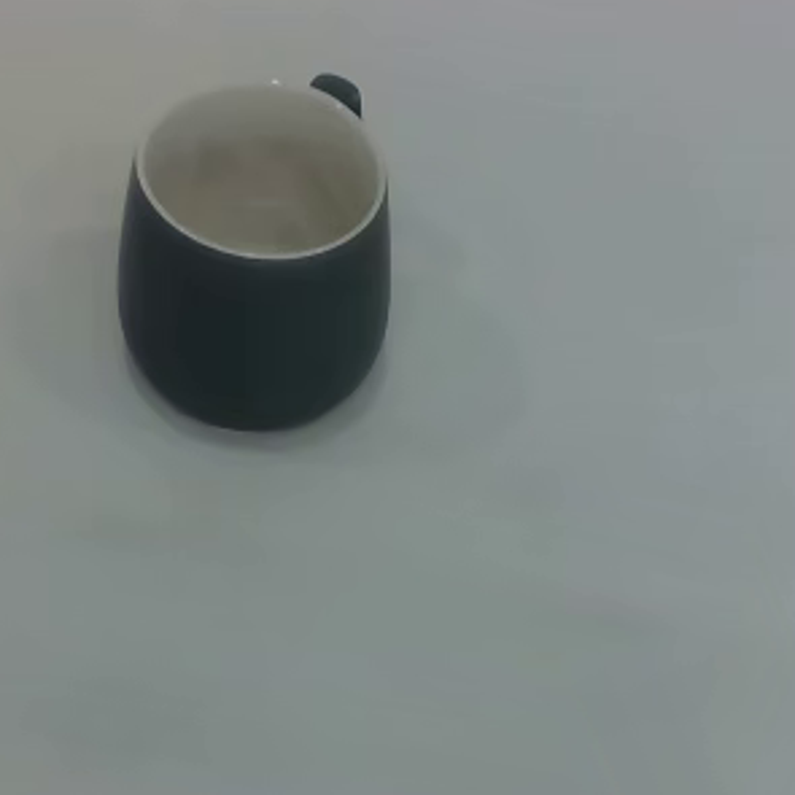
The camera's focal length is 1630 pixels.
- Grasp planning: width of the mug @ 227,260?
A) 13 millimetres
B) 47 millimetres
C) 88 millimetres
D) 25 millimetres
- C
